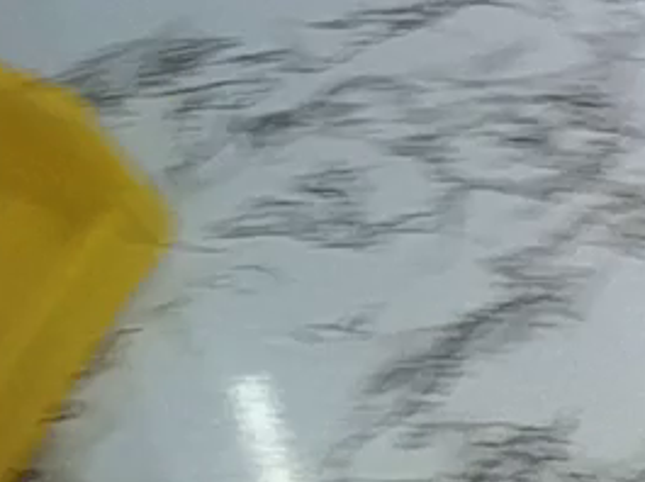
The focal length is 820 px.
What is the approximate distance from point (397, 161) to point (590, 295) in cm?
10.2

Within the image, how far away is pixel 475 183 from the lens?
0.36 m

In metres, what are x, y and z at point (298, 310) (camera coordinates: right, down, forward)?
(-0.009, 0.027, 0.321)

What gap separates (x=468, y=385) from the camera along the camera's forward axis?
0.32 m

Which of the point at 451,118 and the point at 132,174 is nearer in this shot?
the point at 132,174

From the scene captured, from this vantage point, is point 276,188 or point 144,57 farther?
point 144,57

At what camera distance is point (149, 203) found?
0.29 metres

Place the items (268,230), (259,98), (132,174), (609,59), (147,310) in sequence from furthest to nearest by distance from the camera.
(609,59), (259,98), (268,230), (147,310), (132,174)

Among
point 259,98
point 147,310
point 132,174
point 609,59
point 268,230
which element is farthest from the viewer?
point 609,59

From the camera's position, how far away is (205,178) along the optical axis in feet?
1.12

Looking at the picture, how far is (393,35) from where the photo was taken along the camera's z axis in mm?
389

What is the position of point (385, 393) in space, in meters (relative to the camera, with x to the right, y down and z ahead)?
(0.024, 0.058, 0.311)

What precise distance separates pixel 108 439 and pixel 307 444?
0.07 meters

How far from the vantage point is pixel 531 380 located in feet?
1.05

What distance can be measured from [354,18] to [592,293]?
173mm

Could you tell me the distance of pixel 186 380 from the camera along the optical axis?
303mm

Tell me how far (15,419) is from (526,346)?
19.8 centimetres

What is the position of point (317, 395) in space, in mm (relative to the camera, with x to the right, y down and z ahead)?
(-2, 58, 307)

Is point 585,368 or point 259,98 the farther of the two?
point 259,98

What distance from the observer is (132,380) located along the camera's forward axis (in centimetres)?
30.1

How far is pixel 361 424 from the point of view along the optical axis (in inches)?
11.98

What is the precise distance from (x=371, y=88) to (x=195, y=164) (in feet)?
0.29

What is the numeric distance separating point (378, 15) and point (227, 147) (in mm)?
108
